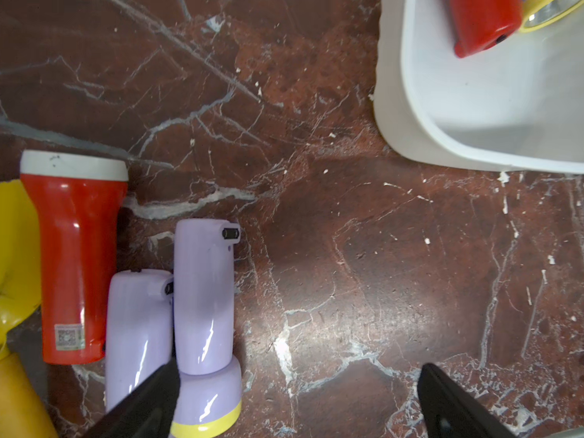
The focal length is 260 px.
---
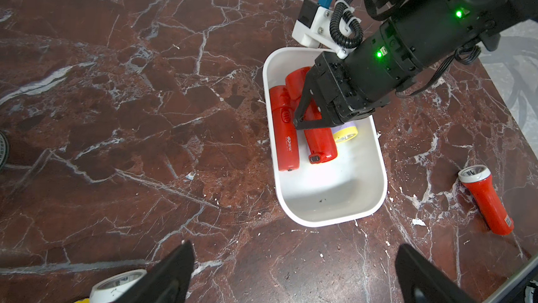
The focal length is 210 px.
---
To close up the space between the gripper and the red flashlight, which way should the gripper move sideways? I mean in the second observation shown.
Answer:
Right
